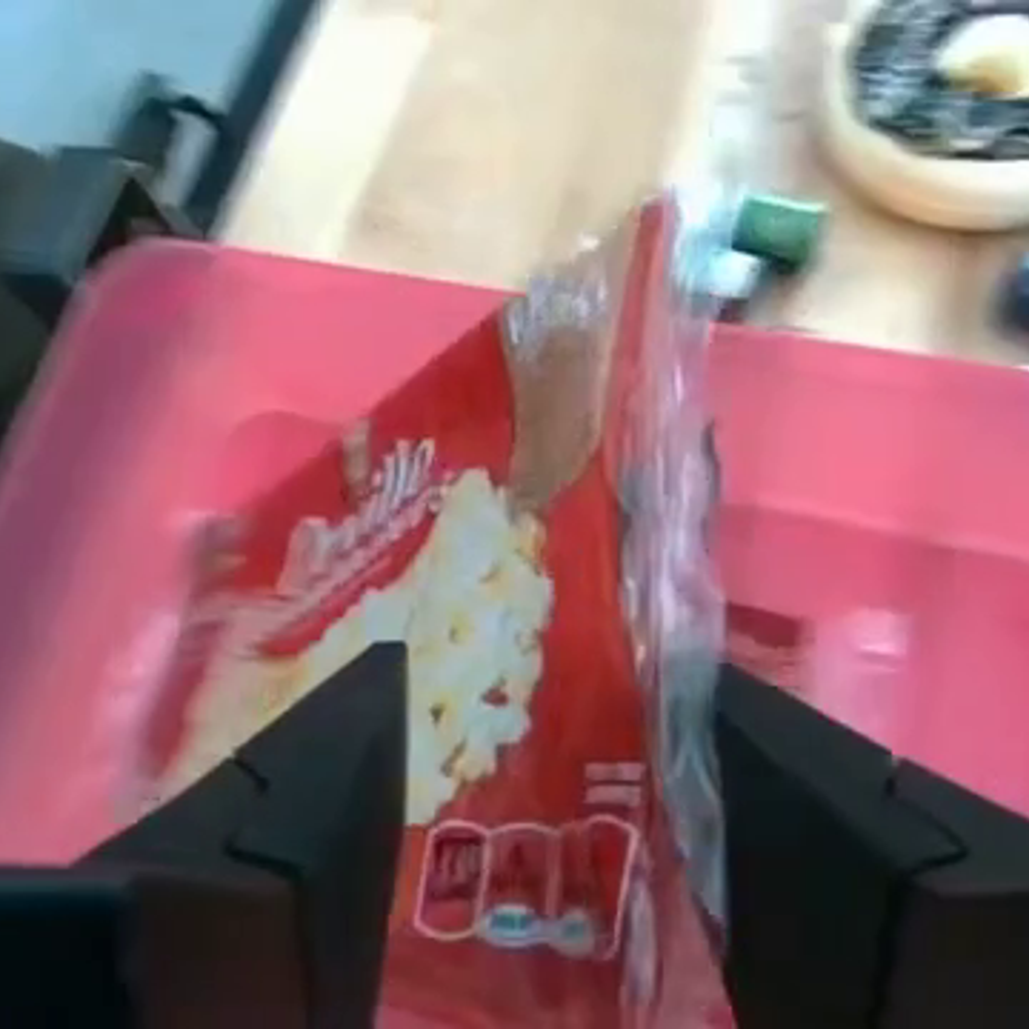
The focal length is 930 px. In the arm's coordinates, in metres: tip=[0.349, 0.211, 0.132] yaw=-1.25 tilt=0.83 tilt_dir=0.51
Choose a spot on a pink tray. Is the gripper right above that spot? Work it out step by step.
Pink tray: pixel (1027, 544)
Going straight down, the gripper lands at: (590, 819)
Offset right in the image ~ 0.110 m
Offset up in the image ~ 0.062 m
Image right, in the arm's axes = (cos(yaw), sin(yaw)) = (cos(-1.25), sin(-1.25)) = (0.315, -0.949)
Image up, in the arm's axes = (-sin(yaw), cos(yaw)) = (0.949, 0.315)
Move = offset right * image right + offset up * image up = 0.110 * (0.315, -0.949) + 0.062 * (0.949, 0.315) = (0.093, -0.085) m
Target = tip + move = (0.349, 0.211) + (0.093, -0.085) = (0.442, 0.126) m
Distance to move = sqrt(0.093**2 + (-0.085)**2) = 0.126 m
Lined up (within 0.02 m)? 0.126 >= 0.02, so no
